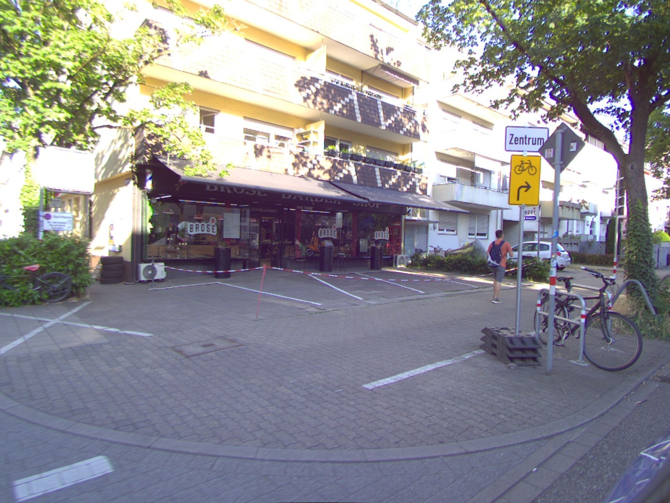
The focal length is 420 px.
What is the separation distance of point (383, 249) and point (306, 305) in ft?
44.6

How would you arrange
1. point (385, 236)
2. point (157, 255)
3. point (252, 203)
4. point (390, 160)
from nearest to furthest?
1. point (157, 255)
2. point (252, 203)
3. point (390, 160)
4. point (385, 236)

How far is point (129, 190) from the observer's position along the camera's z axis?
1264 cm

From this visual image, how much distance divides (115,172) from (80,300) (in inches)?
221

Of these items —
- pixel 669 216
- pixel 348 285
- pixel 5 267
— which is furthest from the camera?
pixel 669 216

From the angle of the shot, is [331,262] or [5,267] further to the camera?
[331,262]

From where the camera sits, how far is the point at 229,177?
1115 cm

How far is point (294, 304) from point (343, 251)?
8.64 meters

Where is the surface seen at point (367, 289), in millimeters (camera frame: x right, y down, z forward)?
(884, 994, 11264)

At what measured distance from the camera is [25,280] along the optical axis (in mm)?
8452

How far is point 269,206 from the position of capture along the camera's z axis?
16428mm

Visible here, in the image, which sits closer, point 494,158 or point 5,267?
point 5,267

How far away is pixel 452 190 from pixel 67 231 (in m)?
19.9

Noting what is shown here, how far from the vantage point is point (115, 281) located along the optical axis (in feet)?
41.3

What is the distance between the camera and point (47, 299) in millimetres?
8684

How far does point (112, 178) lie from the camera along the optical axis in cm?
1407

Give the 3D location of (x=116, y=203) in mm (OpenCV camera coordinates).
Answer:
(-7344, -1554, 13712)

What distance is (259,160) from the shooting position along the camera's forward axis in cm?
1378

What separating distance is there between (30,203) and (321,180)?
28.7 ft

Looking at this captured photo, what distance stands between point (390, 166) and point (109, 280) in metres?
13.5

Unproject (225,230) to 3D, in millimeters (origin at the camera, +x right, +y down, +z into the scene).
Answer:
(-3843, -699, 14497)

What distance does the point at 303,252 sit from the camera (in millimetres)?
17305
